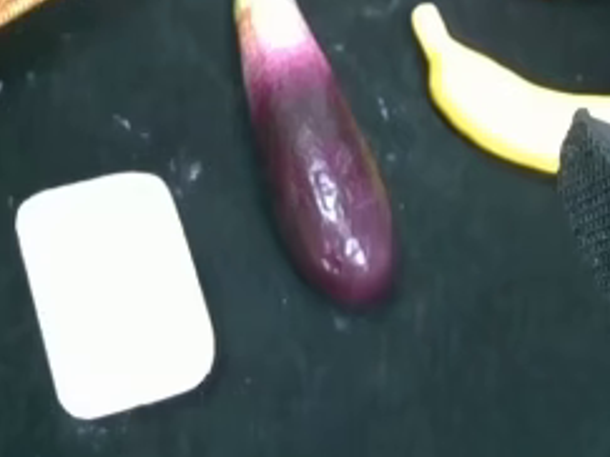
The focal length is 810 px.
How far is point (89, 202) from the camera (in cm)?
30.8
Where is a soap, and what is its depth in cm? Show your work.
Position in the image: (116, 290)
Edge pixels: (88, 181), (146, 405)
Span in pixels = sqrt((146 - 88)^2 + (405 - 181)^2) = 231 px
True span ≈ 8.6 cm
Depth = focal length * true span / span in pixels = 810 * 8.6 / 231 = 30.2 cm
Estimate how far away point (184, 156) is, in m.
0.35
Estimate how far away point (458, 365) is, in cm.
33.8
